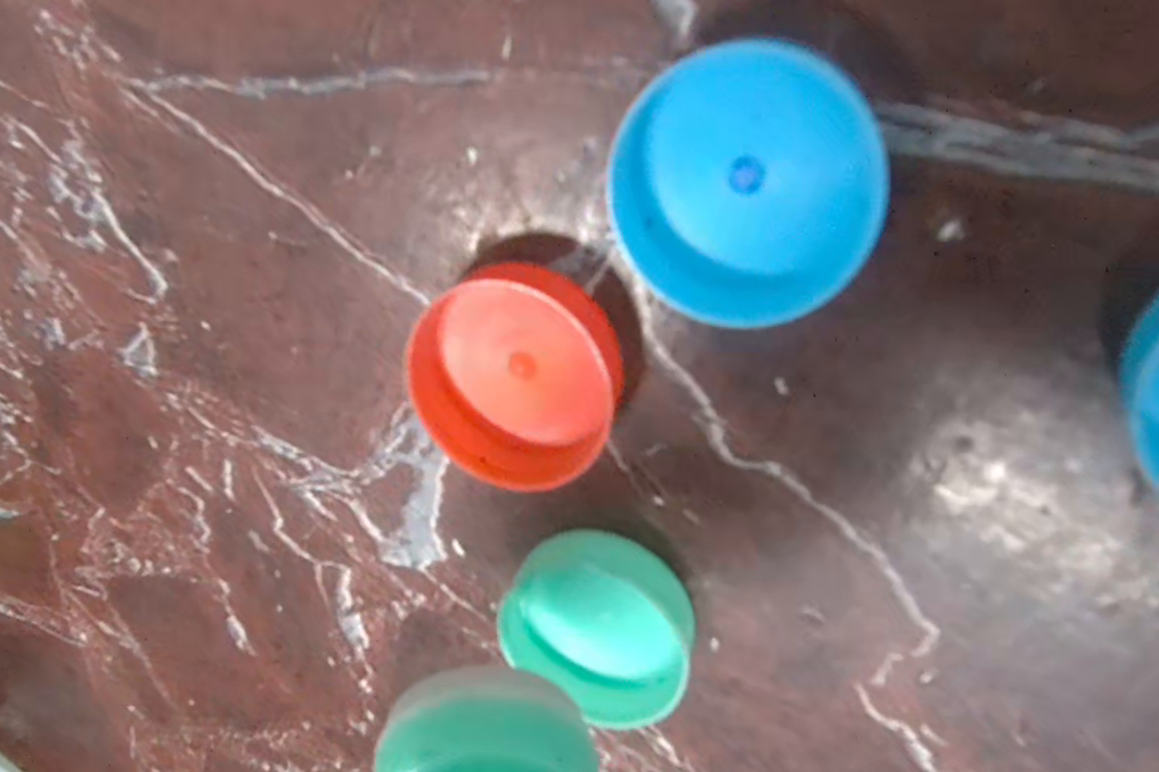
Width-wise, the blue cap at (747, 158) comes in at three centimetres.
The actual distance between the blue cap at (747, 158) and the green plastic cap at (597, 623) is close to six centimetres.
